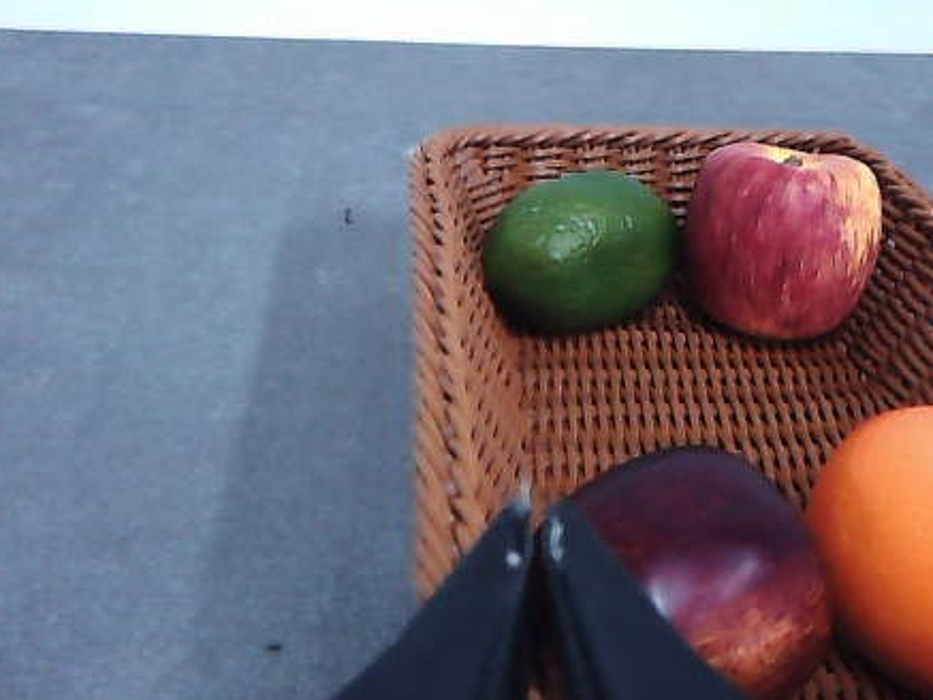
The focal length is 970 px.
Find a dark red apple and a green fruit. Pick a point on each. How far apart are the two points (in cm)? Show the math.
Dark red apple: pixel (782, 220), depth ≈ 33.3 cm
Green fruit: pixel (577, 257), depth ≈ 33.7 cm
Difference in the image plane ≈ 7.1 cm
Depth difference = 33.7 − 33.3 = 0.4 cm
Straight-line distance = √(difference in the image plane² + depth difference²) = √(7.1² + 0.4²) = 7.1 cm
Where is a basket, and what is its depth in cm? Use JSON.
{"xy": [805, 402], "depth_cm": 34.1}
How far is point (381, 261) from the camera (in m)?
0.433
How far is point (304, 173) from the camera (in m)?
0.505
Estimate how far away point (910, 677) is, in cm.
22.0
